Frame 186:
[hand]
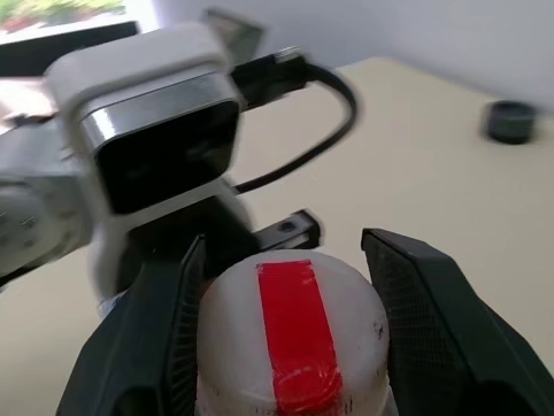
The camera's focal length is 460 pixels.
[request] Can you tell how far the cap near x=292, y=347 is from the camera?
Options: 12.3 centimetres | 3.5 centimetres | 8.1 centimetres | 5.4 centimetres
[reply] 8.1 centimetres
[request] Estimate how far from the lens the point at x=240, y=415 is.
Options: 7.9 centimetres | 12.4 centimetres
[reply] 7.9 centimetres
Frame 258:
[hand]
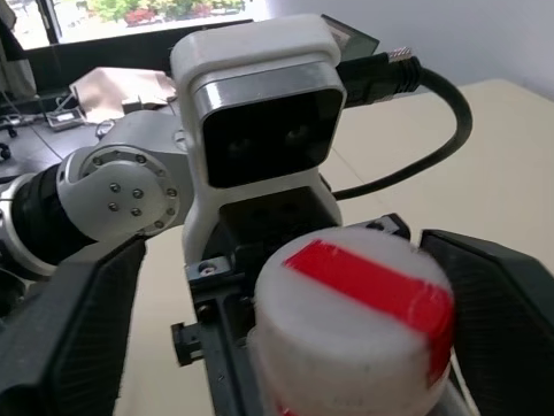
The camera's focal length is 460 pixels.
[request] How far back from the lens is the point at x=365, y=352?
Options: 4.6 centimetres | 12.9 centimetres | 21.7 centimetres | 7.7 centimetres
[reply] 7.7 centimetres
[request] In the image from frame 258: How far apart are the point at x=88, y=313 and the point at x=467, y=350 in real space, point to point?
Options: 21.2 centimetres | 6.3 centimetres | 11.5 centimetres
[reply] 6.3 centimetres
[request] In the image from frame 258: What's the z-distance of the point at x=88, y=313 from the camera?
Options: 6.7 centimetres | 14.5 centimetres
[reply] 6.7 centimetres
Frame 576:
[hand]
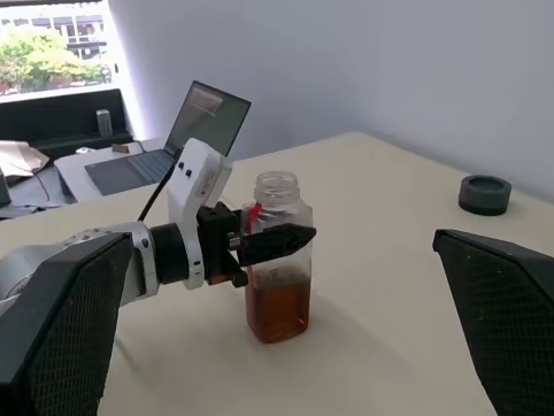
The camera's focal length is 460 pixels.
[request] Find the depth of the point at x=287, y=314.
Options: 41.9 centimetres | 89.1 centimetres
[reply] 41.9 centimetres
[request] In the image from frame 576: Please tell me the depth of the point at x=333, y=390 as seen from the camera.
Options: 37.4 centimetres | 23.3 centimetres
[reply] 37.4 centimetres
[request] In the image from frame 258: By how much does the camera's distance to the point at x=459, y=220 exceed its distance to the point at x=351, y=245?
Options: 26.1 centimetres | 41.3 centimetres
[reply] 41.3 centimetres
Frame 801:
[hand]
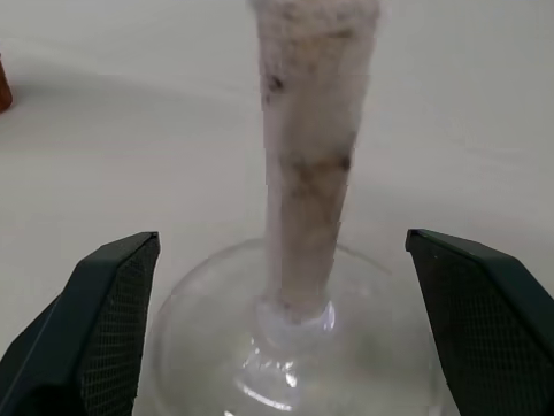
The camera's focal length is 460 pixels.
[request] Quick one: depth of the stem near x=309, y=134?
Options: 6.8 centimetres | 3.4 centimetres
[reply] 6.8 centimetres
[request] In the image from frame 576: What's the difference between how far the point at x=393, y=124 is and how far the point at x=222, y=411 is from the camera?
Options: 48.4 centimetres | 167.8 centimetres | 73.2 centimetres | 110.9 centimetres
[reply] 48.4 centimetres
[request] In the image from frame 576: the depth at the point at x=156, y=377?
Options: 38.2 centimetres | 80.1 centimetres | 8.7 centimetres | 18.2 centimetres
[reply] 38.2 centimetres
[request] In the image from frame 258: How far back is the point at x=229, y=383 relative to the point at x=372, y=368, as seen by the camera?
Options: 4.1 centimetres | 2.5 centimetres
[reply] 4.1 centimetres
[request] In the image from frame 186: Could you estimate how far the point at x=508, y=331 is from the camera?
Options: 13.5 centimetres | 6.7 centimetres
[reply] 6.7 centimetres
